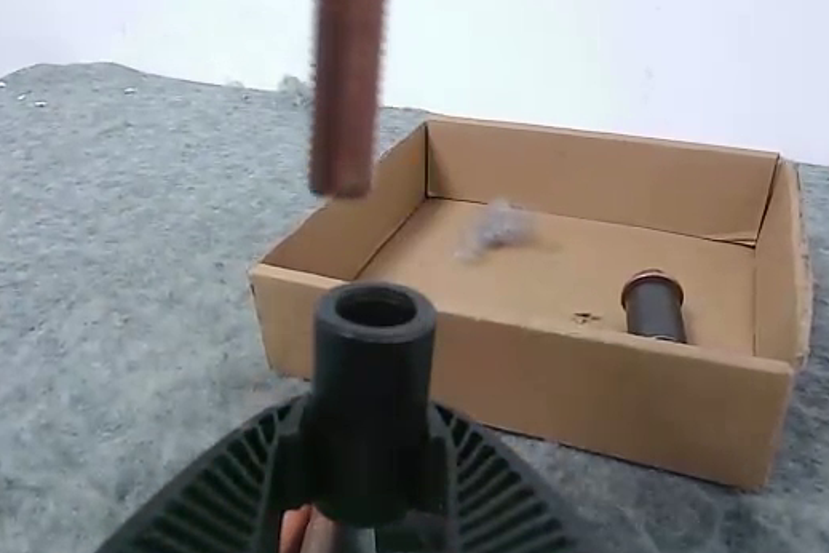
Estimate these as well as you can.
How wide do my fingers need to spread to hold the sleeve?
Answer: 1.9 cm
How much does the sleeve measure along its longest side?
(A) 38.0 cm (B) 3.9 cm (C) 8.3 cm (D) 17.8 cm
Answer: B
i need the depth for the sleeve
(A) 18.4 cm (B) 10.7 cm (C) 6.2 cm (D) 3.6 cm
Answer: B
